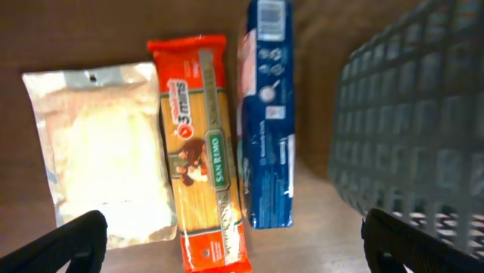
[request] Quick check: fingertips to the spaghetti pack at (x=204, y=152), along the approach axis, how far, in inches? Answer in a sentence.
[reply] Along the tool axis, the spaghetti pack at (x=204, y=152) sits beyond the tool tip by 8.0 inches.
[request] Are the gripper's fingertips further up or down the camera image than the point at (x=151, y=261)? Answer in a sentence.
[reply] The gripper's fingertips are further up in the camera image.
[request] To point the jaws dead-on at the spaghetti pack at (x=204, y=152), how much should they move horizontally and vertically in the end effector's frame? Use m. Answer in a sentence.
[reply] To line the gripper up with the spaghetti pack at (x=204, y=152) in its own frame, it should move 0.048 metres left and 0.083 metres down.
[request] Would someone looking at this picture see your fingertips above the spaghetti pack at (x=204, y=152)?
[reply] No.
